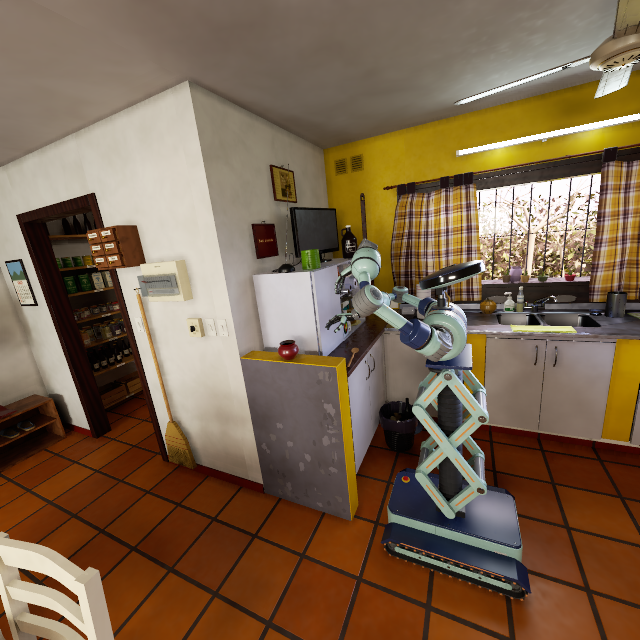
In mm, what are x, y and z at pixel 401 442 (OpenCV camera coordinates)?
(623, 937, 2300)

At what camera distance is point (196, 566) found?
1648 mm

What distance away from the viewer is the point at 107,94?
4.936ft

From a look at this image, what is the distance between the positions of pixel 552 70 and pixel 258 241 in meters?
1.617

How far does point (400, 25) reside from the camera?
1.233 meters

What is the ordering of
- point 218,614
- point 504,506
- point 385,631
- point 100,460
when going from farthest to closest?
1. point 100,460
2. point 504,506
3. point 218,614
4. point 385,631

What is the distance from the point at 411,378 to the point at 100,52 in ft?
8.381

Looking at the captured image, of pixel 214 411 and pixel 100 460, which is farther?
pixel 100 460

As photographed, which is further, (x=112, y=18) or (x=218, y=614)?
(x=218, y=614)

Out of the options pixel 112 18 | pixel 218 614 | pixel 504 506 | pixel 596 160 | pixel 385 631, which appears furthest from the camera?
pixel 596 160

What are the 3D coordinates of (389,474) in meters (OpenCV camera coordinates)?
(0.492, 1.094, 2.130)

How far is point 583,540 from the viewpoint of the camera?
1.567 m

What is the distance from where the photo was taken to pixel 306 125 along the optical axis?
219.0 cm

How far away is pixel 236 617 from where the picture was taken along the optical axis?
140.1 centimetres

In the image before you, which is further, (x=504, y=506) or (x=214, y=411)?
(x=214, y=411)

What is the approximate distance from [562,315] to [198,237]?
8.624 feet

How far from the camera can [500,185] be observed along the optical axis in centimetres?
231.7

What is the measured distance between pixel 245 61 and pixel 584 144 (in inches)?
89.29

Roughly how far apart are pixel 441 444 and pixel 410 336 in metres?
0.643

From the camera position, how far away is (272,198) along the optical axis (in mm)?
2103

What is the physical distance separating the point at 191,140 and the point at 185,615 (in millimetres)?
2328

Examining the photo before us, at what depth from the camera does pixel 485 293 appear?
256.5cm

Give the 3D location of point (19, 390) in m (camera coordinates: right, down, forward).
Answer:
(-2.967, 0.696, 2.970)
